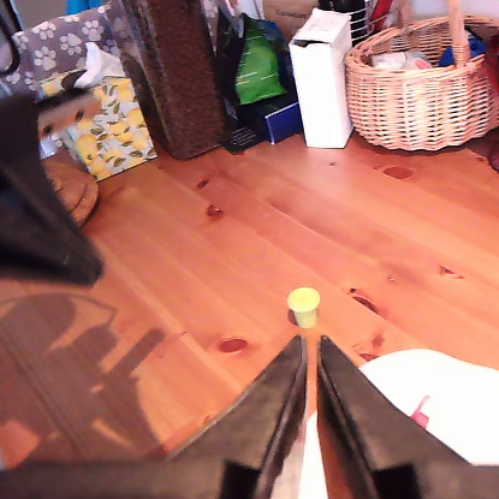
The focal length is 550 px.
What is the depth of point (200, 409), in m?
0.465
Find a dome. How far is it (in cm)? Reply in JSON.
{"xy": [475, 410], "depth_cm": 40.8}
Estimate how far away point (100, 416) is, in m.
0.473
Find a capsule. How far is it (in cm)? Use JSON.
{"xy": [303, 304], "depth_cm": 50.4}
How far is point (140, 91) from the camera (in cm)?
77.6
